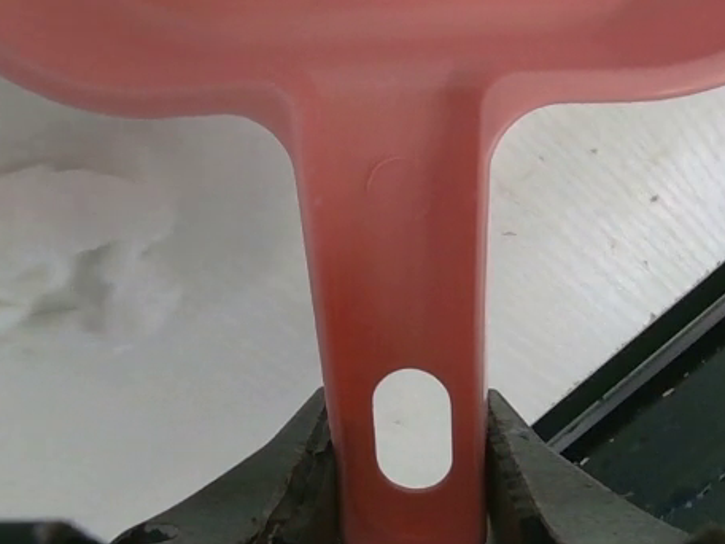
**whether the spot at pixel (7,398) is farther from the viewer than the spot at pixel (126,19)
Format: JSON**
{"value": true}

**whether the spot at pixel (288,361) is farther from the viewer than the spot at pixel (506,77)
Format: JSON**
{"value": true}

**whether the spot at pixel (69,458) is farther from the viewer than the spot at pixel (147,226)
Format: JSON**
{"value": true}

**Say how far the spot at pixel (147,226) is from the spot at pixel (69,458). Give it in inches. Roughly is fine. Format: JSON**
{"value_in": 4}

**What's the camera depth reading for the spot at pixel (582,161), in inches? Roughly is fine. Format: JSON**
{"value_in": 8}

**How far apart, point to point, are the spot at pixel (582,161) and the spot at pixel (506,77), in inches? Roughly is fine. Format: JSON**
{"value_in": 5}

**How far would I have to move to get from the spot at pixel (7,398) to the spot at pixel (288,361) in a straight line, in inches? Roughly is fine. Format: JSON**
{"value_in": 3}

